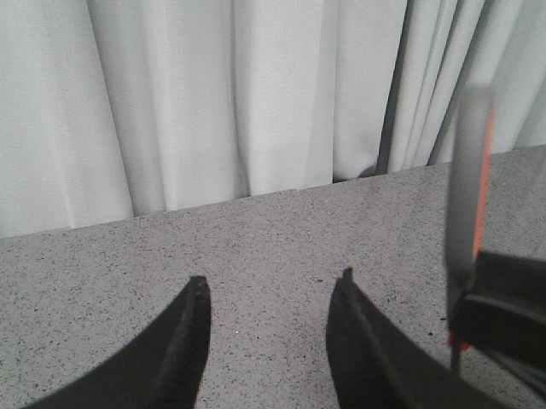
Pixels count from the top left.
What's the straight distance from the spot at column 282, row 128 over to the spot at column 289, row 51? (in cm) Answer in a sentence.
From the spot at column 282, row 128 to the spot at column 289, row 51 it is 9.7 centimeters.
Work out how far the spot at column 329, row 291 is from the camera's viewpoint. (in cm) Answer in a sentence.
In this image, the depth of the spot at column 329, row 291 is roughly 44.9 centimeters.
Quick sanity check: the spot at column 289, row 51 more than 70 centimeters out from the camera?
no
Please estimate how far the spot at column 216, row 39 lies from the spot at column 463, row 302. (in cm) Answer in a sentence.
The estimated distance from the spot at column 463, row 302 to the spot at column 216, row 39 is 37.3 centimeters.
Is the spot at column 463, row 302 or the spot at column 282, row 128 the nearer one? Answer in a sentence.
Between the spot at column 463, row 302 and the spot at column 282, row 128, the one that comes first in depth is the spot at column 463, row 302.
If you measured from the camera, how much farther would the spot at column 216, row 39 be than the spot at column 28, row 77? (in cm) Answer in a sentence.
Relative to the camera, the spot at column 216, row 39 is deeper than the spot at column 28, row 77 by 6.9 centimeters.
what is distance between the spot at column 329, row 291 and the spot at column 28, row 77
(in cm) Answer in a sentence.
The distance from the spot at column 329, row 291 to the spot at column 28, row 77 is 35.4 centimeters.
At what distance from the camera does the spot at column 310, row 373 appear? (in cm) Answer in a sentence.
In camera coordinates, the spot at column 310, row 373 has a depth of 37.1 centimeters.
